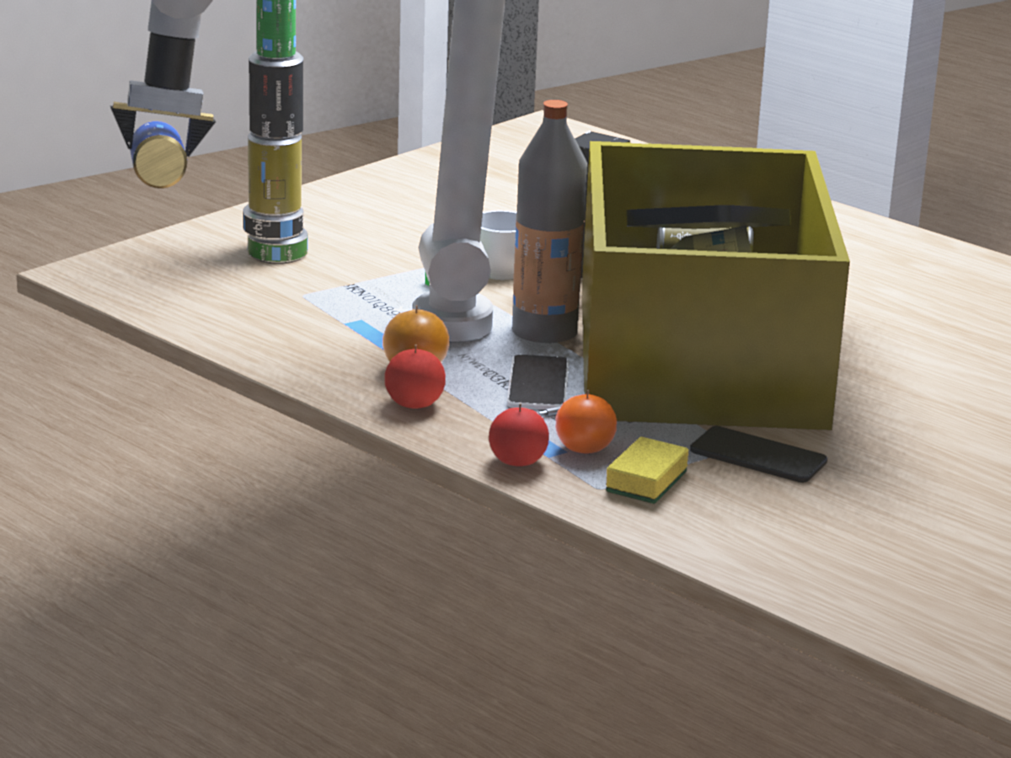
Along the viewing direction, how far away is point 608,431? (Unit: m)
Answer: 2.67 m, roughly.
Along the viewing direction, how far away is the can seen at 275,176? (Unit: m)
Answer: 3.15 m, roughly.
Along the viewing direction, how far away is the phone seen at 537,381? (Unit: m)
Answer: 2.86 m, roughly.
